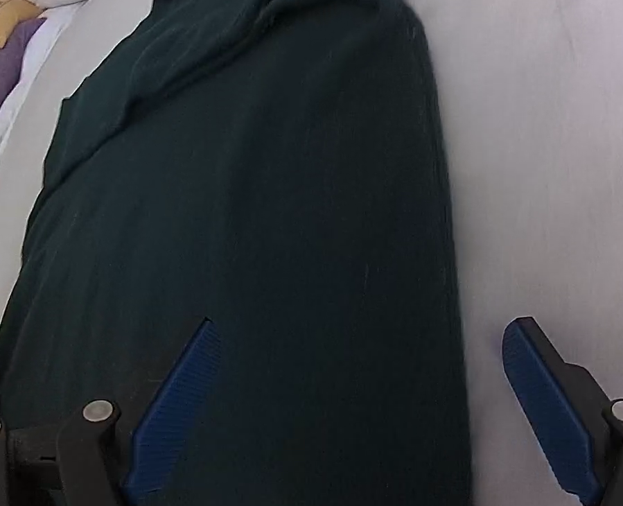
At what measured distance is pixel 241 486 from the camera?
0.177 meters

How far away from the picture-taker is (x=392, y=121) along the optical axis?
0.627 ft

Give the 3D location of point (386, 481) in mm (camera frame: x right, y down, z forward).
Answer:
(26, 87, 143)

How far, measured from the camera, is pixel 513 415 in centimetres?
12.9

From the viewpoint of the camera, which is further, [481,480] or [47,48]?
[47,48]

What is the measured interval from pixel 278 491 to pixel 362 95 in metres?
0.193

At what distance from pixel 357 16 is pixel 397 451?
0.229m

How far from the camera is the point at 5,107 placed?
108.7 centimetres

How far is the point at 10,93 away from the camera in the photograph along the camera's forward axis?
1.121 meters

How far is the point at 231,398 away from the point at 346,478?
7.0 cm

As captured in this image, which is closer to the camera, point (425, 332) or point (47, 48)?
point (425, 332)

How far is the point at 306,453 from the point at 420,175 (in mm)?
128

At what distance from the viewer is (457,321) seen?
151 millimetres

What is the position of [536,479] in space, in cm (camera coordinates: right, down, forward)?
(7.2, 7.8, 11.4)

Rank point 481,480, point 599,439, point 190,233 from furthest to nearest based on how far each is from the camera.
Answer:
point 190,233 > point 481,480 > point 599,439

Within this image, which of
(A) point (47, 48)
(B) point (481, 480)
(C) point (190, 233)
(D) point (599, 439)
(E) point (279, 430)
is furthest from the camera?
(A) point (47, 48)

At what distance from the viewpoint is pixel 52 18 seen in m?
1.145

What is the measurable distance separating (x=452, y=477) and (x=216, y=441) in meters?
0.114

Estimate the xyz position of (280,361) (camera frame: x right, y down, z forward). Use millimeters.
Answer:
(-14, 48, 186)

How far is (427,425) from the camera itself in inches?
5.64

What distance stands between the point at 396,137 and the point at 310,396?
0.120m

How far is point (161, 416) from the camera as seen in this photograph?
0.084 meters

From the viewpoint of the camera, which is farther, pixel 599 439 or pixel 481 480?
pixel 481 480
